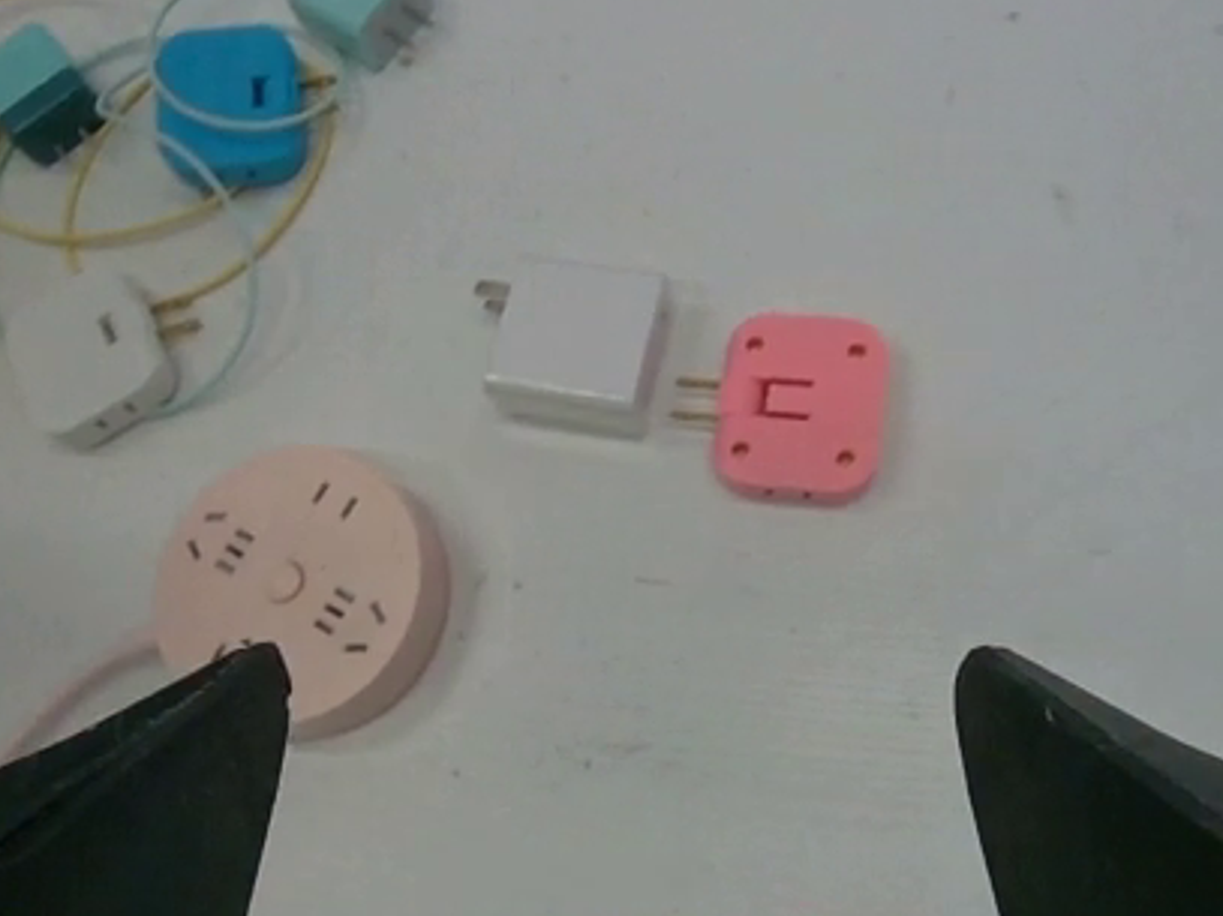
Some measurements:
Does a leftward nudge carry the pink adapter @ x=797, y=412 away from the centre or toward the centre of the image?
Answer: Toward the centre.
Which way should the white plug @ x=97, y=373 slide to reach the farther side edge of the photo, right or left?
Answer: Right.
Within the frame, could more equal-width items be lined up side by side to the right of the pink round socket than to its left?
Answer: Yes.
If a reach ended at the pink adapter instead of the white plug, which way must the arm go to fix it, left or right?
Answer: Left.
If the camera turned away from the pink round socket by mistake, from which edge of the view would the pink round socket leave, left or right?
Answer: Left.
